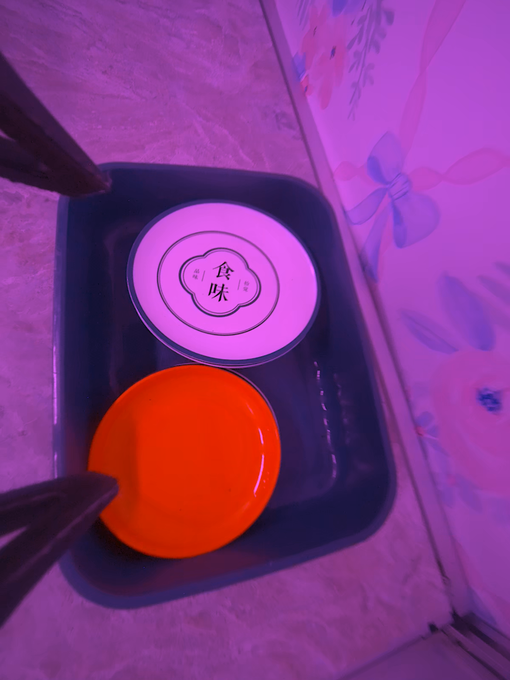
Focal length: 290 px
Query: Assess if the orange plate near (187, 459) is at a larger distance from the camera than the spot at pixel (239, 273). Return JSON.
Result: {"estimate": false}
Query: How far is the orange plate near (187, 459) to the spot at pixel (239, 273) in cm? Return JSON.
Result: {"estimate_cm": 19.3}
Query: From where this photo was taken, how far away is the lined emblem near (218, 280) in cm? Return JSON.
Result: {"estimate_cm": 30.2}
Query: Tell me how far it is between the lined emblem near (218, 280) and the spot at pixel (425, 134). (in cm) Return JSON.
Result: {"estimate_cm": 25.6}
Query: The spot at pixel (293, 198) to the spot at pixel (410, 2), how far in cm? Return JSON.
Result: {"estimate_cm": 22.2}
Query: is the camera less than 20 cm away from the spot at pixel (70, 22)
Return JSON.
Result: {"estimate": false}
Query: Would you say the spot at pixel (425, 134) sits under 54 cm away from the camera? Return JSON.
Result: {"estimate": true}
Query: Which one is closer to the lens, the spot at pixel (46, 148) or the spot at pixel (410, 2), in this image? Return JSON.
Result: {"estimate": "spot at pixel (46, 148)"}
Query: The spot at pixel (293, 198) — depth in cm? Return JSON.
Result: {"estimate_cm": 31.8}
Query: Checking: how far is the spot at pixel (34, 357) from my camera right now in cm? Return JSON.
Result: {"estimate_cm": 27.7}
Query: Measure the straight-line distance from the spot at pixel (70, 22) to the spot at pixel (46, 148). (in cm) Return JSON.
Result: {"estimate_cm": 51.9}
